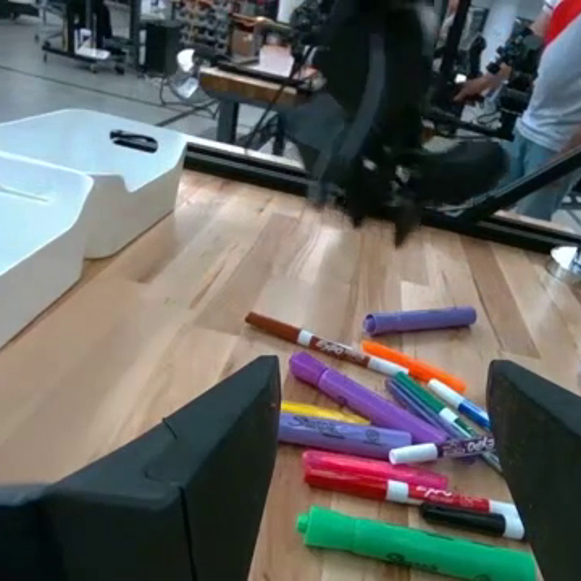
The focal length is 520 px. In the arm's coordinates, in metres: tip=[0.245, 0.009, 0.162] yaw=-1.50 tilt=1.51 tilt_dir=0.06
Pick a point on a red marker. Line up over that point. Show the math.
Red marker: at (370, 486)
Where the gripper would land: below the picture
Error right in the picture ≈ 0.034 m
Error up in the picture ≈ 0.129 m
Picture right, in the arm's axes = (cos(yaw), sin(yaw)) = (cos(-1.50), sin(-1.50)) = (0.071, -0.997)
Picture up, in the arm's axes = (-sin(yaw), cos(yaw)) = (0.997, 0.071)
Move = error right × picture right + error up × picture up = 0.034 × (0.071, -0.997) + 0.129 × (0.997, 0.071) = (0.131, -0.025) m
New position = tip + move = (0.245, 0.009) + (0.131, -0.025) = (0.376, -0.016) m
Length of the move = √(0.131² + (-0.025)²) = 0.133 m
Lined up to begin with (within 0.02 m)? 0.133 ≥ 0.02, so no
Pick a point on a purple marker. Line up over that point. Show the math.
Purple marker: at (309, 370)
Where the gripper would land: below the picture
Error right in the picture ≈ -0.009 m
Error up in the picture ≈ 0.224 m
Picture right, in the arm's axes = (cos(yaw), sin(yaw)) = (cos(-1.50), sin(-1.50)) = (0.071, -0.997)
Picture up, in the arm's axes = (-sin(yaw), cos(yaw)) = (0.997, 0.071)
Move = error right × picture right + error up × picture up = -0.009 × (0.071, -0.997) + 0.224 × (0.997, 0.071) = (0.223, 0.025) m
New position = tip + move = (0.245, 0.009) + (0.223, 0.025) = (0.468, 0.034) m
Length of the move = √(0.223² + 0.025²) = 0.224 m
Lined up to begin with (within 0.02 m)? 0.224 ≥ 0.02, so no
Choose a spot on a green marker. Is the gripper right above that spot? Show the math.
Green marker: at (420, 549)
Where the gripper would land: below the picture
Error right in the picture ≈ 0.058 m
Error up in the picture ≈ 0.091 m
Picture right, in the arm's axes = (cos(yaw), sin(yaw)) = (cos(-1.50), sin(-1.50)) = (0.071, -0.997)
Picture up, in the arm's axes = (-sin(yaw), cos(yaw)) = (0.997, 0.071)
Move = error right × picture right + error up × picture up = 0.058 × (0.071, -0.997) + 0.091 × (0.997, 0.071) = (0.095, -0.051) m
New position = tip + move = (0.245, 0.009) + (0.095, -0.051) = (0.340, -0.042) m
Length of the move = √(0.095² + (-0.051)²) = 0.108 m
Lined up (within 0.02 m)? 0.108 ≥ 0.02, so no
